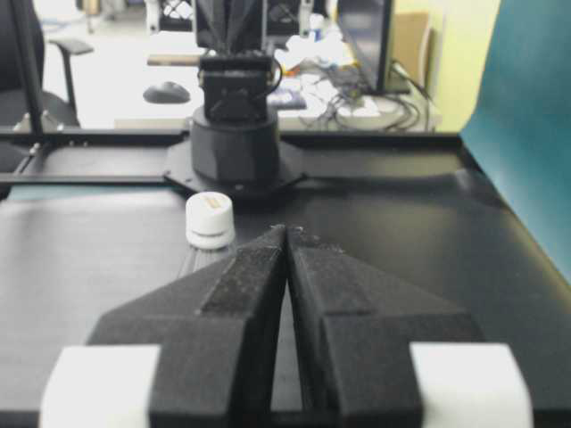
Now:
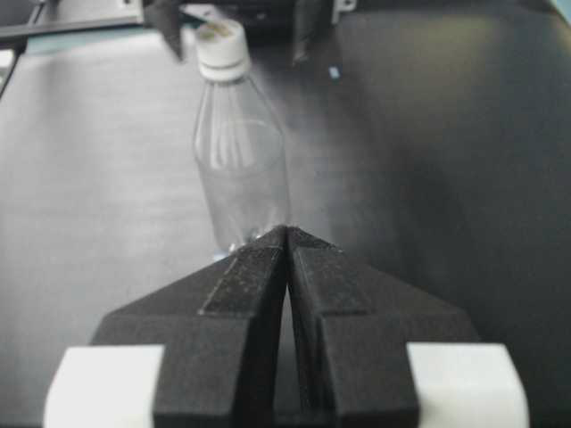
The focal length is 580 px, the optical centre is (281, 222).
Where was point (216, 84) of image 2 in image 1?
[202, 249]
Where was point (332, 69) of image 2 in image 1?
hidden
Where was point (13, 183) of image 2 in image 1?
out of view
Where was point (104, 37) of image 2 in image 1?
[88, 191]
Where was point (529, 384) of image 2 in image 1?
out of view
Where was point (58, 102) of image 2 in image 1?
[32, 248]
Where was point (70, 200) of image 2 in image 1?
[29, 348]
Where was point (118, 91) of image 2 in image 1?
[94, 243]
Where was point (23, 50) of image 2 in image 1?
[5, 196]
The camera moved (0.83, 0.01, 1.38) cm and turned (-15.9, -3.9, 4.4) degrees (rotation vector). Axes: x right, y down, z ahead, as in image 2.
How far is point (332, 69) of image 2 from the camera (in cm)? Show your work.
In image 1: hidden, so can't triangulate
Depth ≈ 67.5 cm
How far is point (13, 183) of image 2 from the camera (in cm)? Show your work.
In image 1: out of view, so can't triangulate
Depth ≈ 58.1 cm
